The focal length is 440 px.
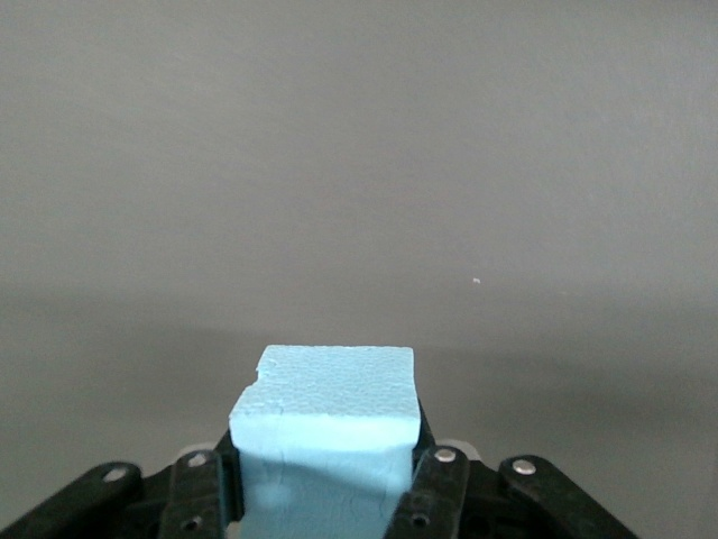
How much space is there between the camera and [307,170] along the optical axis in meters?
0.35

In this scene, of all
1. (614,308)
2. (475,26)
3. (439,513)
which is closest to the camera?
(439,513)

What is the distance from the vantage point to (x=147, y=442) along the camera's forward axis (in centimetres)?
38.5

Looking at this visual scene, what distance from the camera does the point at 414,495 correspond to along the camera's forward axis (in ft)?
0.31

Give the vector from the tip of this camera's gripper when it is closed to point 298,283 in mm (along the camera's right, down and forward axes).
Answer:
(-42, -55, 197)

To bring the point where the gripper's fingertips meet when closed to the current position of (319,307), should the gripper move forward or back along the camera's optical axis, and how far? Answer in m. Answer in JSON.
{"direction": "forward", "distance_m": 0.200}

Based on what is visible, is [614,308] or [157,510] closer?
[157,510]

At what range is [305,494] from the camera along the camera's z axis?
123 millimetres

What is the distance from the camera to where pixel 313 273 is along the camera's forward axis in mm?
360

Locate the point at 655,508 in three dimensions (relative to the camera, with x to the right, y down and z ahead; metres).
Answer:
(0.266, 0.212, 0.391)

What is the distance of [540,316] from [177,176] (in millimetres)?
319

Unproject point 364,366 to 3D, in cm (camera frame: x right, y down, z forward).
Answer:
(0.1, 3.0, 14.3)

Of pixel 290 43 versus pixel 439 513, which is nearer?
pixel 439 513

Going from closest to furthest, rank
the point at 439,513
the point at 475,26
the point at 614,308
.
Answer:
the point at 439,513 → the point at 475,26 → the point at 614,308

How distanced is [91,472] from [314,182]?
0.886 ft

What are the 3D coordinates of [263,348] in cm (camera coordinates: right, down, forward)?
(-8.5, 6.3, 37.1)

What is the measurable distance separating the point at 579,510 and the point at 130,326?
1.208ft

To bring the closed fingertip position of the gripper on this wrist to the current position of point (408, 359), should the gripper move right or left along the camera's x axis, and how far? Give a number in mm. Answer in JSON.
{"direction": "right", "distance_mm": 26}

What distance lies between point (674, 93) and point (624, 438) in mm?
289

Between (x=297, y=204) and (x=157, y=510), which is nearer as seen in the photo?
(x=157, y=510)

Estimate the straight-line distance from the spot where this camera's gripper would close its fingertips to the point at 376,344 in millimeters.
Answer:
207

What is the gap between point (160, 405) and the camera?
1.245ft

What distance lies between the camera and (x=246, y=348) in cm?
37.1

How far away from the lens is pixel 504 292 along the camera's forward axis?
36.1 cm

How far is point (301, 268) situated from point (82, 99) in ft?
0.71

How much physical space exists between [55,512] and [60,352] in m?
0.34

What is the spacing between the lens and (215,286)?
36.2cm
